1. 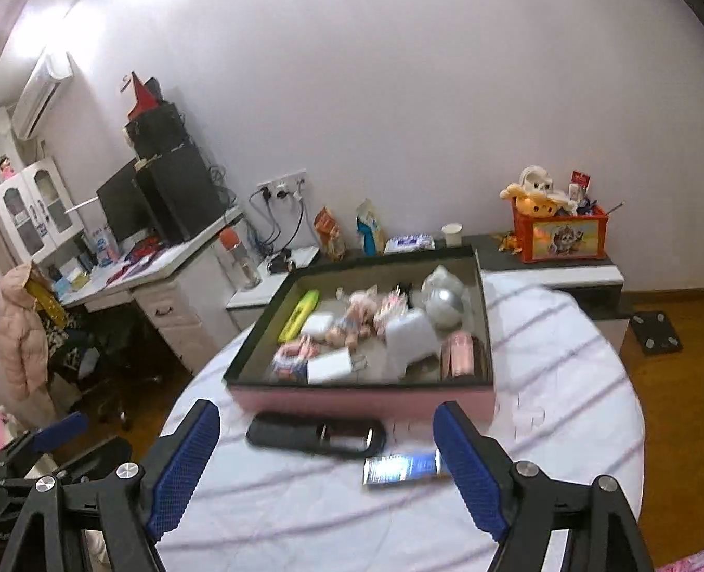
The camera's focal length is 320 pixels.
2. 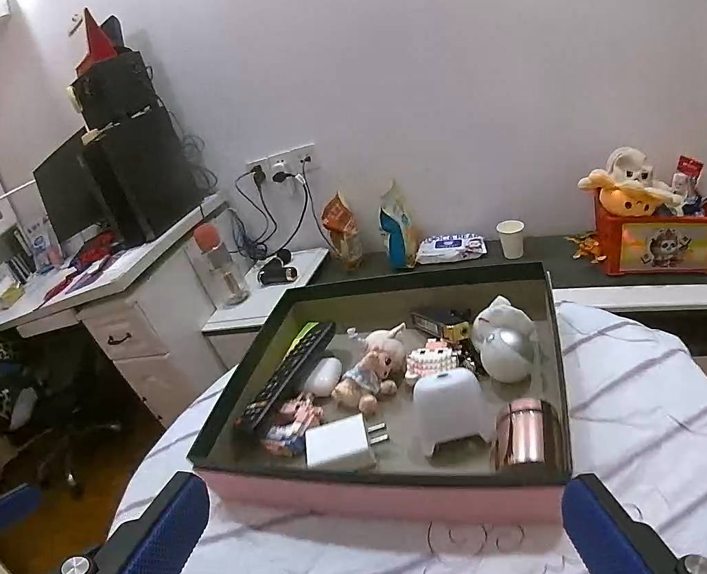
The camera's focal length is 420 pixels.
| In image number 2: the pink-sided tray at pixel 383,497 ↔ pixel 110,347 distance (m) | 1.189 |
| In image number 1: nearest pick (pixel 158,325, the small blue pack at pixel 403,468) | small blue pack at pixel 403,468 |
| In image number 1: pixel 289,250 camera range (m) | 1.432 |
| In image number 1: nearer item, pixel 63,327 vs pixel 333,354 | pixel 333,354 |
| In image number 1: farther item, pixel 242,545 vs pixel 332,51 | pixel 332,51 |
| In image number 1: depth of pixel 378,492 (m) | 0.230 |
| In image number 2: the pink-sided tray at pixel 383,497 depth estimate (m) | 0.244 |
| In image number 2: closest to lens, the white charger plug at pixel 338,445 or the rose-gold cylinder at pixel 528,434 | rose-gold cylinder |
